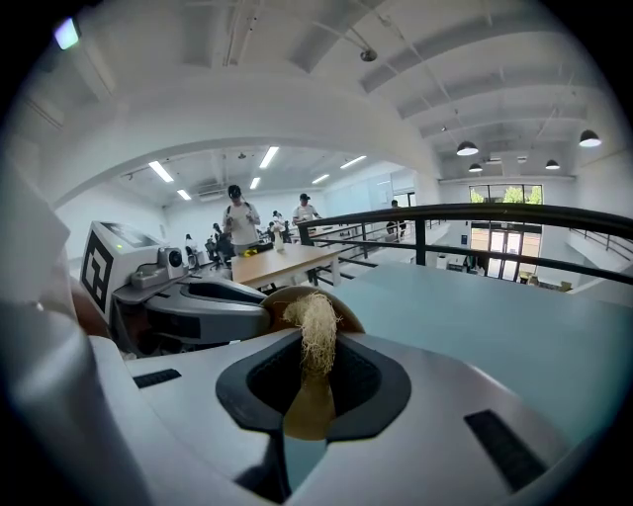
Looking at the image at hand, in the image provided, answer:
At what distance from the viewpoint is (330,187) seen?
6.01 meters

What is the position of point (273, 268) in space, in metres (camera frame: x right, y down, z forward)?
(-0.301, 0.097, 1.013)

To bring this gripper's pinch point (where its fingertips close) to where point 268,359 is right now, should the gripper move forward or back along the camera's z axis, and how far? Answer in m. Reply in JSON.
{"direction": "back", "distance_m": 0.041}

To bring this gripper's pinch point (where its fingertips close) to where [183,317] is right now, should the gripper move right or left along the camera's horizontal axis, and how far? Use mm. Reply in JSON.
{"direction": "left", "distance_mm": 86}

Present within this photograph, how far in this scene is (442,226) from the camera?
15.548ft

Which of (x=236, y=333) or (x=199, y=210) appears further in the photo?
(x=199, y=210)

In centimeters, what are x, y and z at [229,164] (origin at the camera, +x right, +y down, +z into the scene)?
(-263.5, -274.3, 375.7)

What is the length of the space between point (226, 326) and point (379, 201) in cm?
612.7

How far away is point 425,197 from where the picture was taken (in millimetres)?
4363

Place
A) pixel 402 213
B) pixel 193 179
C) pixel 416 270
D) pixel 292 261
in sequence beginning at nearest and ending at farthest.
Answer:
pixel 416 270, pixel 402 213, pixel 292 261, pixel 193 179

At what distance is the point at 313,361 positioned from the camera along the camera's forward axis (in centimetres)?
8.6

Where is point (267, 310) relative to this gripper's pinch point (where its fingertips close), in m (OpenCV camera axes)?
(-0.034, -0.005, 0.012)

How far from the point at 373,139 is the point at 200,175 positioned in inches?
201.04

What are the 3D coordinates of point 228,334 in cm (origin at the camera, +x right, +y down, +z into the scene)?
(-6.6, 6.1, 9.5)

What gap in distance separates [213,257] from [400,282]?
551.6 cm

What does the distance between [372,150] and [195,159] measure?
14.617 feet

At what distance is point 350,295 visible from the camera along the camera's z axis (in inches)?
19.74

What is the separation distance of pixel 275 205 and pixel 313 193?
161.8 centimetres

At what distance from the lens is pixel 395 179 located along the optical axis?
16.170 ft

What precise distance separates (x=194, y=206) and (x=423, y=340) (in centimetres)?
663.8

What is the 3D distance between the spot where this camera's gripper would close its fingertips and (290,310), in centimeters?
2.1

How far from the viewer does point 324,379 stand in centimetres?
8.5

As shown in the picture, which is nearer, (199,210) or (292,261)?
(292,261)

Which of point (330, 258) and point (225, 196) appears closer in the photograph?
point (330, 258)

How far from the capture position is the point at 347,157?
4.64m

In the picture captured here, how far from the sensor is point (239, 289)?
138 mm

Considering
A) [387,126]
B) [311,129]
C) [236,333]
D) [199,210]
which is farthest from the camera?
[199,210]
